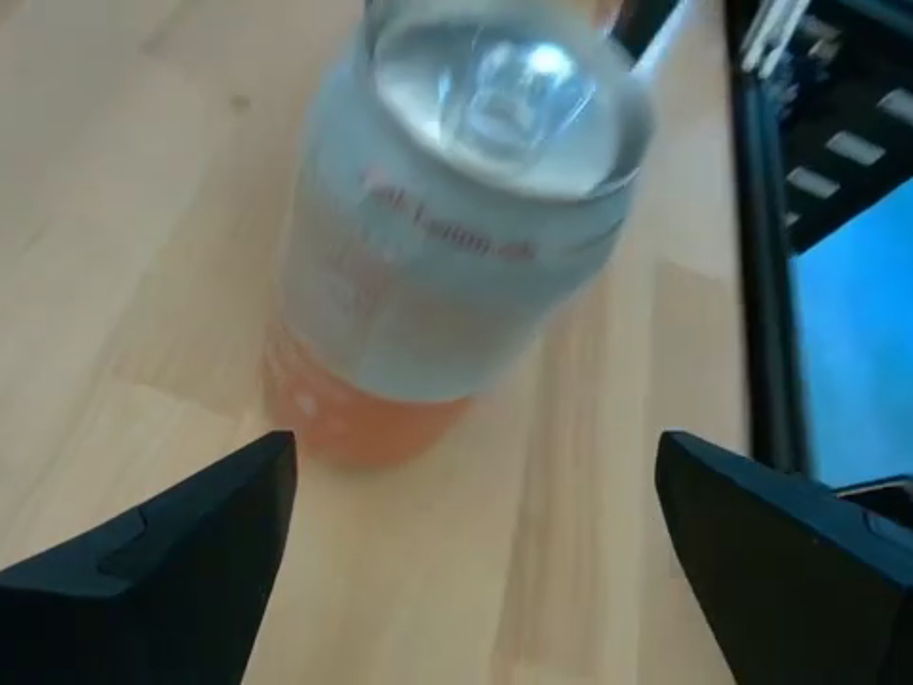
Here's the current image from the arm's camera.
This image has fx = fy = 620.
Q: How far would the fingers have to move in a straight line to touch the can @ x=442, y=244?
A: approx 3.8 cm
